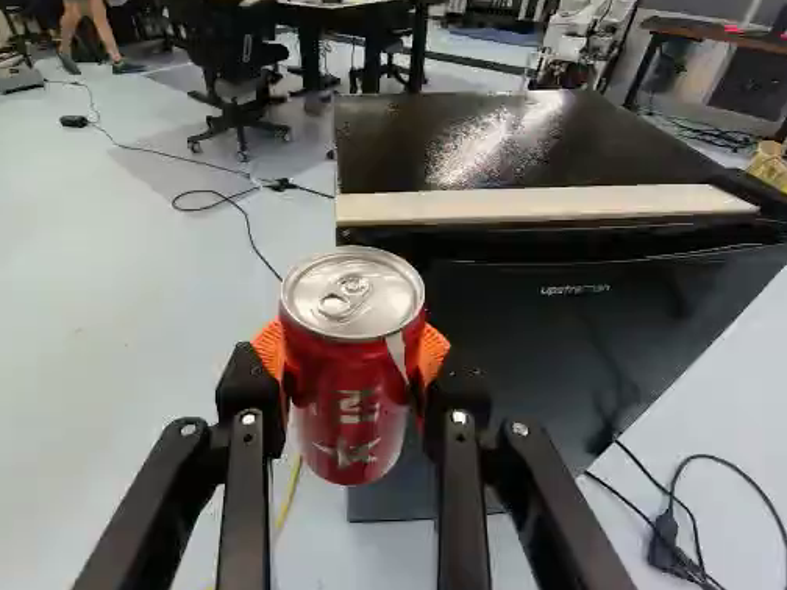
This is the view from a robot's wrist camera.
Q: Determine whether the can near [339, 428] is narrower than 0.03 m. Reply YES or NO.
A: NO
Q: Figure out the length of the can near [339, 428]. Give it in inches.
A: 5 in
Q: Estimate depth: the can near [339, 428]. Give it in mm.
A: 169 mm
